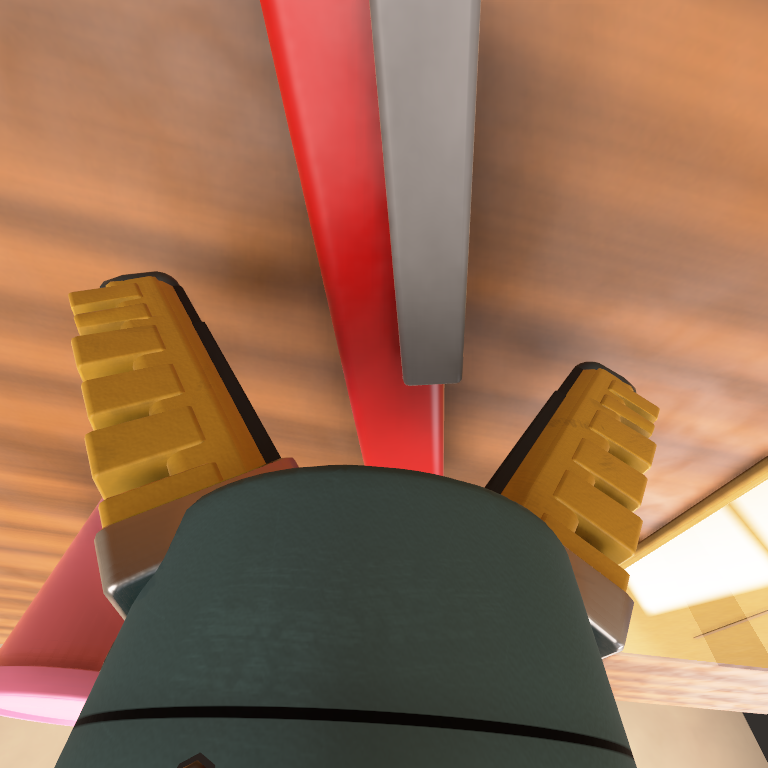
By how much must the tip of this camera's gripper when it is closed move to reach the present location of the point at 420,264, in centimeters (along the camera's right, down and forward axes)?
(1.0, -2.1, -2.9)

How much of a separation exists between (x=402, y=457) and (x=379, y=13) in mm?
133

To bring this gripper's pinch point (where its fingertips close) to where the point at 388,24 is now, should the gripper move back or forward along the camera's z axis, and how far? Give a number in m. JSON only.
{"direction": "back", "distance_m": 0.056}

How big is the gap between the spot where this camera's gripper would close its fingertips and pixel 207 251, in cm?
6.9

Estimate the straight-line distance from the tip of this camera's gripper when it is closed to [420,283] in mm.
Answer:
32

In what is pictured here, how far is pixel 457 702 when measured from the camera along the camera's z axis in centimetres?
3.1

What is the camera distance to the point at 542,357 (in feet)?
0.496

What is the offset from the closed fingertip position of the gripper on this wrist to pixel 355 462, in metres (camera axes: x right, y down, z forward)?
(-0.014, 0.049, 0.084)

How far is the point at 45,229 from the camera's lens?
123 mm

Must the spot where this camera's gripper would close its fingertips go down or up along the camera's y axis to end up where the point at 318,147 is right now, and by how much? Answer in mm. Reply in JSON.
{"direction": "up", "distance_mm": 45}

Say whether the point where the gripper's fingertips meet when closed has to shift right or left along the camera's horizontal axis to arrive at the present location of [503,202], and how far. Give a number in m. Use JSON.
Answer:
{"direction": "right", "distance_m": 0.037}

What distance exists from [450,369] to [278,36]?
8.3 cm

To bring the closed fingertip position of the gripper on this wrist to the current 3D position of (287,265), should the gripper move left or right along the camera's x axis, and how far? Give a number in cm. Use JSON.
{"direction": "left", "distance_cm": 3.2}

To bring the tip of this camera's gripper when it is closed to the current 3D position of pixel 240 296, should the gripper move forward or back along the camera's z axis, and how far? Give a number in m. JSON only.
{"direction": "forward", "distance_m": 0.019}

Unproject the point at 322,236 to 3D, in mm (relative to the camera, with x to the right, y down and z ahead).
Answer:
(-16, -38, 98)

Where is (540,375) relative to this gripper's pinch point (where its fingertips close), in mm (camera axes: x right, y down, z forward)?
(66, 4, 39)

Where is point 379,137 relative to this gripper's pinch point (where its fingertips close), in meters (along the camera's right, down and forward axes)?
(0.000, -0.046, -0.035)

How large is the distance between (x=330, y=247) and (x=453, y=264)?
3.3 cm

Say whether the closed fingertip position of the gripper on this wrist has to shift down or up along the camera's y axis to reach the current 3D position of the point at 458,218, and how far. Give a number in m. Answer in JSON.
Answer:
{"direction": "up", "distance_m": 0.028}

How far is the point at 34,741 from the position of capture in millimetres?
1551
